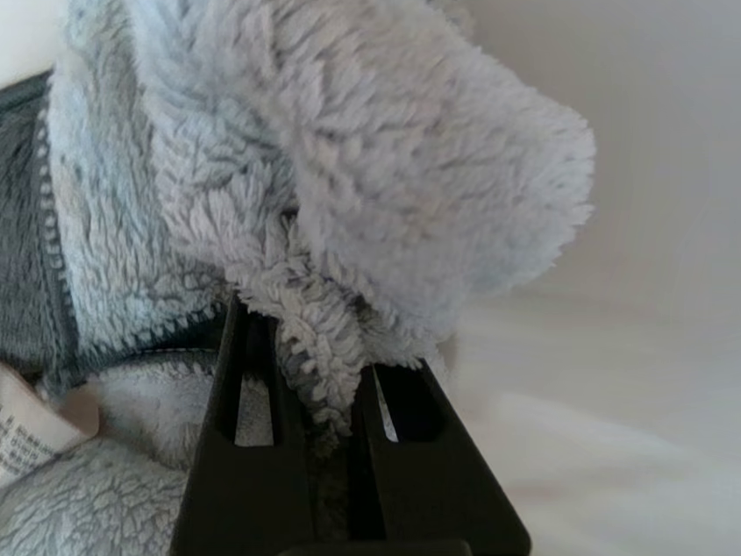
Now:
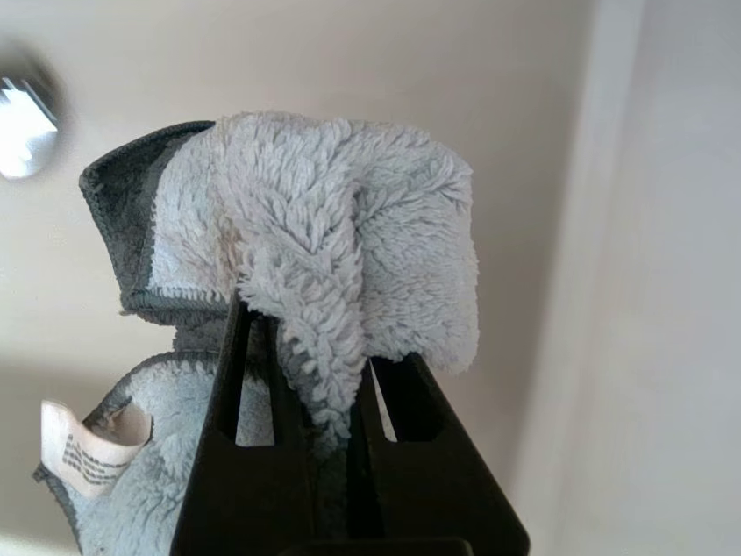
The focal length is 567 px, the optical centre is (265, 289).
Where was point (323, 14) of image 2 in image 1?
out of view
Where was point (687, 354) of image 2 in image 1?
out of view
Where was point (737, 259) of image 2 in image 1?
out of view
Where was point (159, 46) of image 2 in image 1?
out of view
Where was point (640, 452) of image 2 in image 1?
out of view
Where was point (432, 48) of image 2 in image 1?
out of view
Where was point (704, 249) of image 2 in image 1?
out of view
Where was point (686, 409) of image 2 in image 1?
out of view
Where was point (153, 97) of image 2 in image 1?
out of view
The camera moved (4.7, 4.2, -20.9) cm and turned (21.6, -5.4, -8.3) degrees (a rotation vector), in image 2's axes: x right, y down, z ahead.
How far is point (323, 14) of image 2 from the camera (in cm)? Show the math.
In image 1: out of view, so can't triangulate
Depth by eye ≈ 27.4 cm
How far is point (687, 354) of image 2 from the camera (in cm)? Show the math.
In image 1: out of view, so can't triangulate
Depth by eye ≈ 23.2 cm
